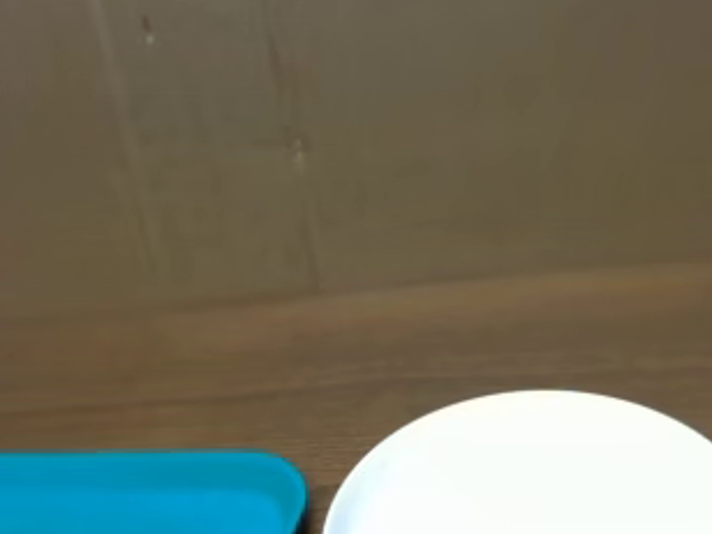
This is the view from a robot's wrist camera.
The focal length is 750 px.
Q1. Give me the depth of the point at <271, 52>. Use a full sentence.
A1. Looking through the camera, the point at <271, 52> is about 0.593 m away.

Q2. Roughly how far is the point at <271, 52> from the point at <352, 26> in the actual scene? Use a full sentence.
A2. Going straight from the point at <271, 52> to the point at <352, 26> covers 0.067 m.

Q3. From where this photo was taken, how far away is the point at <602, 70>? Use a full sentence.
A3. Relative to the camera, the point at <602, 70> sits at a depth of 0.551 m.

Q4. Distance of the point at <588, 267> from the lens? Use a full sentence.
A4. The point at <588, 267> appears at a camera distance of 0.606 m.

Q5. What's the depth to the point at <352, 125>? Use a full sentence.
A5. Measured from the camera, the point at <352, 125> is 0.602 m away.

